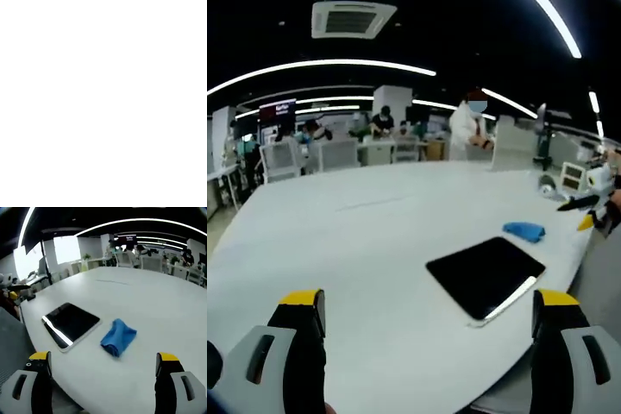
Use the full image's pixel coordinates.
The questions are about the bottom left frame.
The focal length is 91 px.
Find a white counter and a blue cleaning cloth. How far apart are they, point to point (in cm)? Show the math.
White counter: pixel (163, 319), depth ≈ 25.9 cm
Blue cleaning cloth: pixel (118, 336), depth ≈ 20.6 cm
Offset in the image plane ≈ 18.4 cm
Depth offset = 25.9 - 20.6 = 5.3 cm
Total distance = √(offset in the image plane² + depth offset²) = √(18.4² + 5.3²) = 19.1 cm
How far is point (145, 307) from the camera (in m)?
0.327
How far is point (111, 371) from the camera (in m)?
0.162
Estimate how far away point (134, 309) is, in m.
0.326
